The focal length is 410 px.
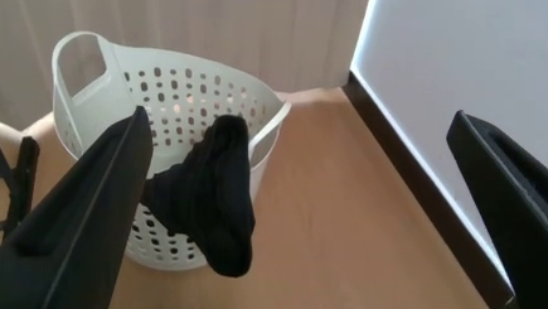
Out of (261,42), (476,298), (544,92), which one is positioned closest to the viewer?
(544,92)

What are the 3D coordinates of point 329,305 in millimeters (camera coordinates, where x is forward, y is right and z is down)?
(845, 115, 311)

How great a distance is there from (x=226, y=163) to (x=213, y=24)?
600 mm

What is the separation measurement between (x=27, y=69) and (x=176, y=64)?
434 mm

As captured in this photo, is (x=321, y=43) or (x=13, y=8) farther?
(x=321, y=43)

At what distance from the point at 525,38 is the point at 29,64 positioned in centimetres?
110.3

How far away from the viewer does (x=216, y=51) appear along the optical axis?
3.690 feet

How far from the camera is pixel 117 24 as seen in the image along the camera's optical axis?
986 millimetres

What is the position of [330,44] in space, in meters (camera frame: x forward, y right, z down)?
(1.230, 0.174, -0.333)

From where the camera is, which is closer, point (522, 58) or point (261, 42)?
point (522, 58)

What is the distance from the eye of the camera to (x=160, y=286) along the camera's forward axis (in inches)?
33.06

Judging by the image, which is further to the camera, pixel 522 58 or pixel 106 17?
pixel 106 17

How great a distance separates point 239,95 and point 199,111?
0.429 feet

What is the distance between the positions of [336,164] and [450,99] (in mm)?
352

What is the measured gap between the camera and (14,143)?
1081mm

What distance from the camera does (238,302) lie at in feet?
2.734

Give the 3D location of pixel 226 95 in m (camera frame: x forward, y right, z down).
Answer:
(0.898, -0.104, -0.131)

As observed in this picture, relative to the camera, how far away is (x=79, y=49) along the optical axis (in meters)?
1.002

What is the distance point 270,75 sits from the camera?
1243 mm

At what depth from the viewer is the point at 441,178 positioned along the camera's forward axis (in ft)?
3.228

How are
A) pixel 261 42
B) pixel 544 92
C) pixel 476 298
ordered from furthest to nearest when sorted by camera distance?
pixel 261 42 → pixel 476 298 → pixel 544 92

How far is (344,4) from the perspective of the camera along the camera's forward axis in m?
1.137

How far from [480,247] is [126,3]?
38.58 inches
